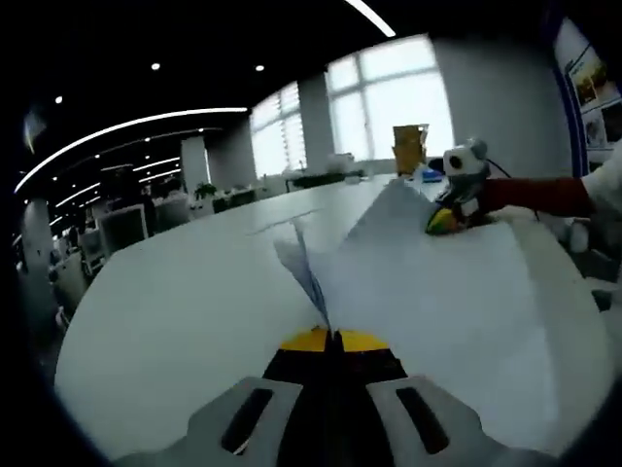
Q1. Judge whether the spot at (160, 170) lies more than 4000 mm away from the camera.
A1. yep

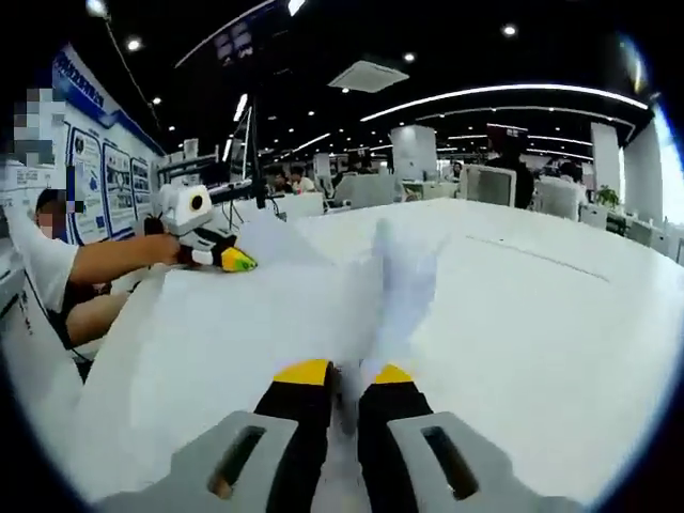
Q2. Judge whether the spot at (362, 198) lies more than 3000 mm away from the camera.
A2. nope

